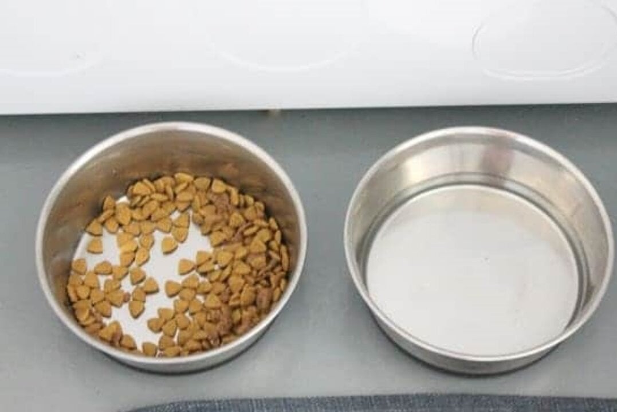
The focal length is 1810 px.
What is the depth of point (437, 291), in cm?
124.7
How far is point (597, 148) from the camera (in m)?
1.306
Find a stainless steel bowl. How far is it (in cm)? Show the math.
Location: (159, 162)
Opposite edges: (35, 242), (291, 184)
Size in the image = √((291 - 35)² + (242 - 184)²) = 262 px
Physical size ≈ 18.0 cm
Depth = focal length · physical size / size in the image = 1810 · 18.0 / 262 = 124.4 cm
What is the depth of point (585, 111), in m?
1.318
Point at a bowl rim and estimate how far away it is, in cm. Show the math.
Location: (146, 131)
Opposite edges: (55, 313), (285, 173)
Size in the image = √((285 - 55)² + (313 - 173)²) = 269 px
Physical size ≈ 17.8 cm
Depth = focal length · physical size / size in the image = 1810 · 17.8 / 269 = 119.8 cm
